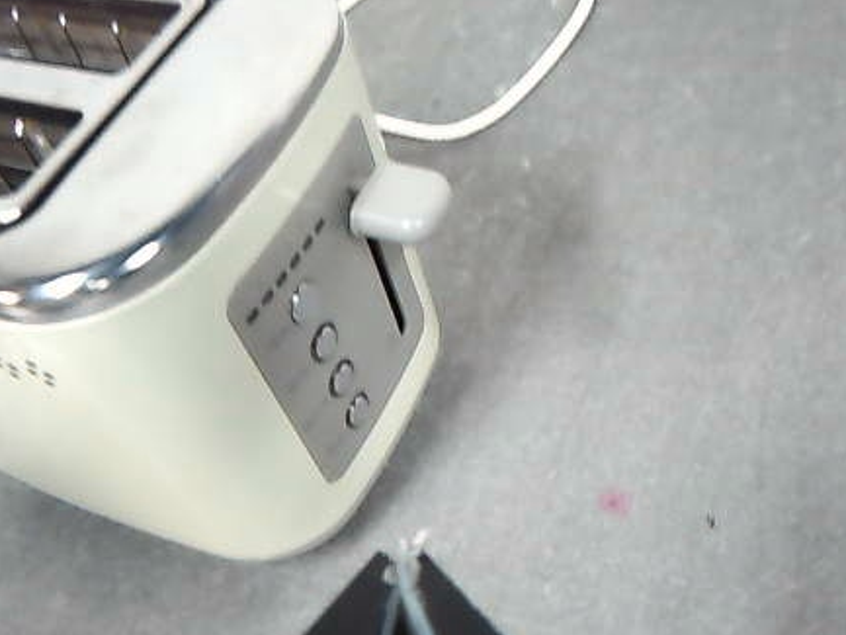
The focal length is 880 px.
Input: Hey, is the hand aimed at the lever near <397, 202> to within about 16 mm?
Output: No
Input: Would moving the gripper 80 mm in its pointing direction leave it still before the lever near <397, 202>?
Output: Yes
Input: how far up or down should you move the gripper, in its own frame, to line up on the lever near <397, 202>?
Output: 29 mm up
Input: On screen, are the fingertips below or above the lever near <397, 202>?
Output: Below
